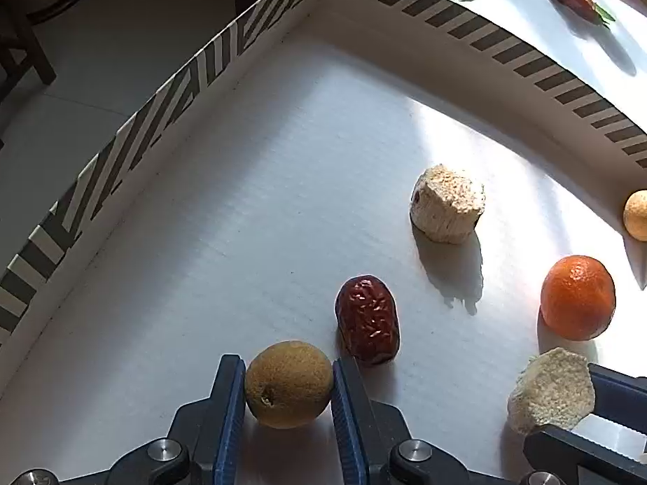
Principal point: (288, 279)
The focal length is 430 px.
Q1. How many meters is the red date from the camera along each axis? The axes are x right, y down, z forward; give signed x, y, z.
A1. [0.025, 0.016, 0.129]

